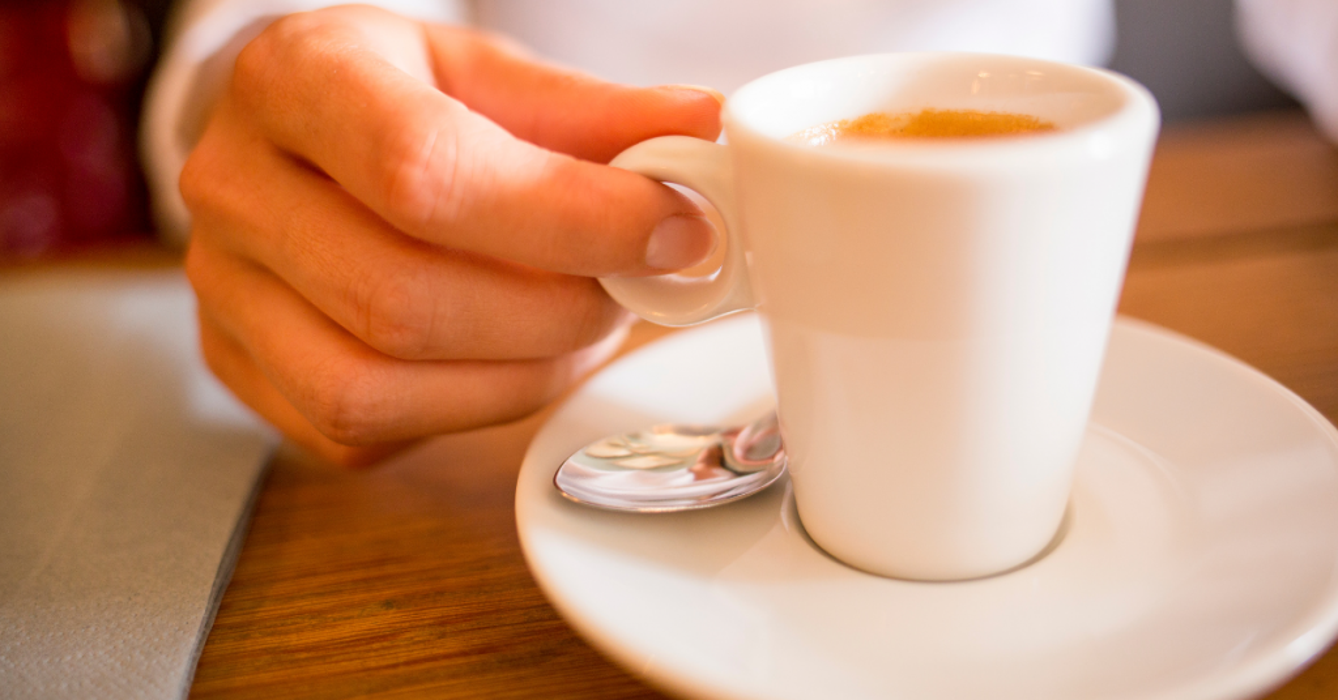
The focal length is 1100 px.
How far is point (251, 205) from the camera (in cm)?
19.3
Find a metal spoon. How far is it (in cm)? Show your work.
Position in the image: (673, 466)
Opposite edges: (553, 482), (783, 452)
Size in pixels = √((783 - 553)² + (482 - 452)²) = 232 px
Physical size ≈ 3.9 cm
Distance from the camera = focal length · physical size / size in pixels = 1100 · 3.9 / 232 = 18.5 cm
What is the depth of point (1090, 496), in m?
0.175
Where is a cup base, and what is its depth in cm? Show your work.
Position in the image: (1008, 571)
Opposite edges: (804, 541), (1051, 551)
Size in pixels = √((1051 - 804)² + (551 - 541)²) = 247 px
Physical size ≈ 3.9 cm
Distance from the camera = focal length · physical size / size in pixels = 1100 · 3.9 / 247 = 17.4 cm
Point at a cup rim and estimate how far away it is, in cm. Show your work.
Position in the image: (954, 148)
Opposite edges: (721, 111), (1159, 111)
Size in pixels = 1159 - 721 = 438 px
Physical size ≈ 5.6 cm
Distance from the camera = focal length · physical size / size in pixels = 1100 · 5.6 / 438 = 14.1 cm
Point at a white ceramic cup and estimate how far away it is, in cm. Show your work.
Position in the image: (923, 294)
Opposite edges: (898, 54), (946, 576)
Size in pixels = √((946 - 898)² + (576 - 54)²) = 524 px
Physical size ≈ 7.2 cm
Distance from the camera = focal length · physical size / size in pixels = 1100 · 7.2 / 524 = 15.1 cm
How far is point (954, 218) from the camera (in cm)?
13.4
